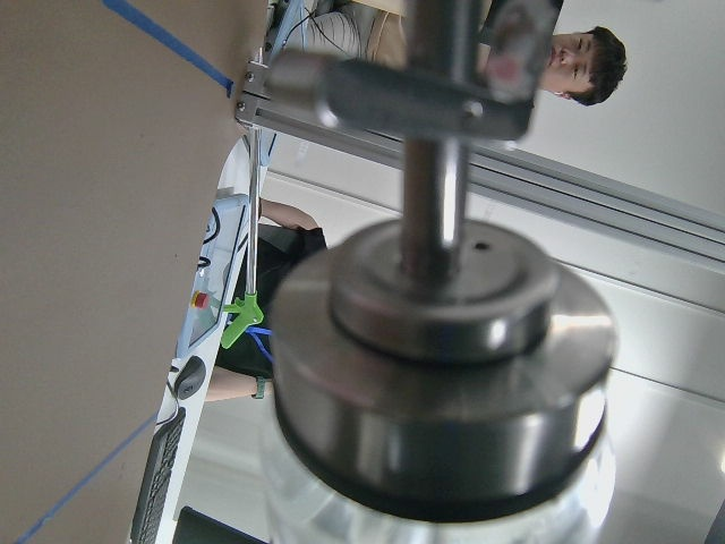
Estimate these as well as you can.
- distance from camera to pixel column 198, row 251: 24.3 in
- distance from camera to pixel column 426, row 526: 6.2 in
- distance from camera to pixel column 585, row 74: 64.1 in
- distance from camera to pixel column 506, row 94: 5.3 in
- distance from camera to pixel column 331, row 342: 5.9 in
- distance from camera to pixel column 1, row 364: 12.4 in
